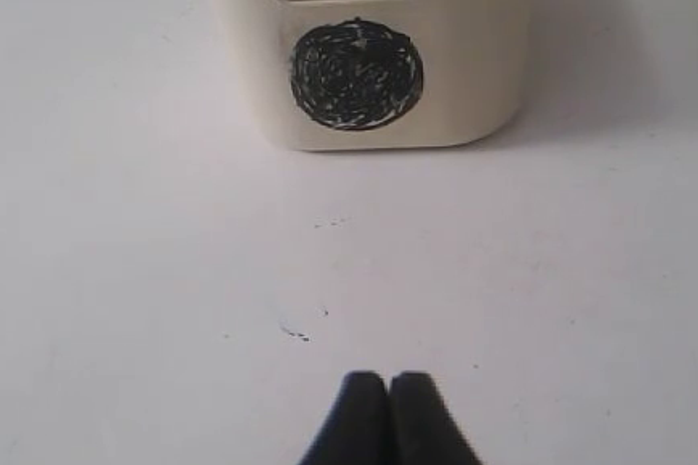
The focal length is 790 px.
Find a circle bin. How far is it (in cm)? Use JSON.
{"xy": [370, 4], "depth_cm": 36.2}
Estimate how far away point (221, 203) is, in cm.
41.2
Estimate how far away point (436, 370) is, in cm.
30.8
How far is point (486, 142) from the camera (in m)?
0.43
